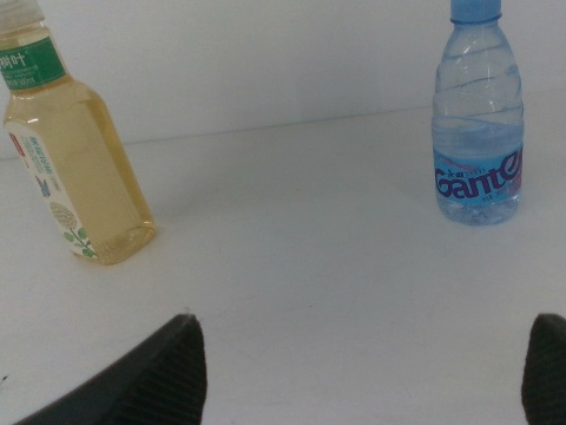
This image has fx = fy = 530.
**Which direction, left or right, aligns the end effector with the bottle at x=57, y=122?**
left

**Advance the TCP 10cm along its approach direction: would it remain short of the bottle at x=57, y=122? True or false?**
true

